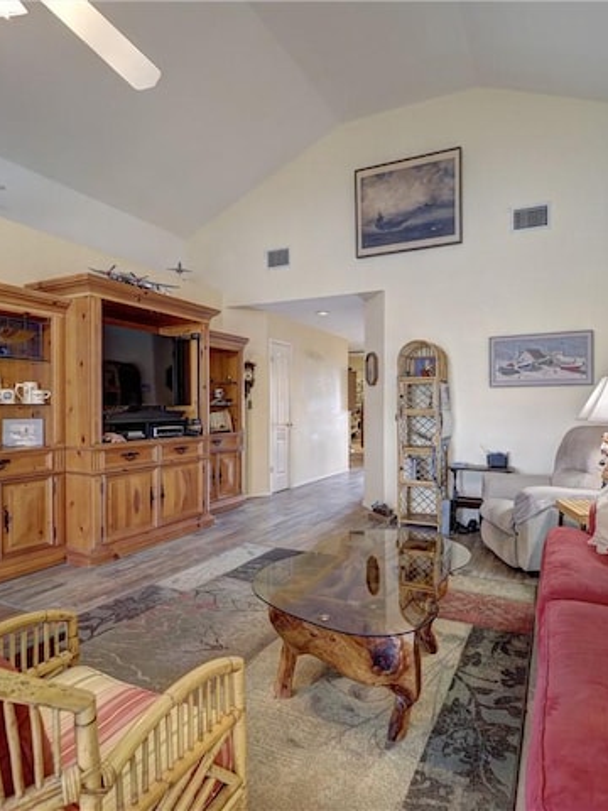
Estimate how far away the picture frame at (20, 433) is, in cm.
340.2
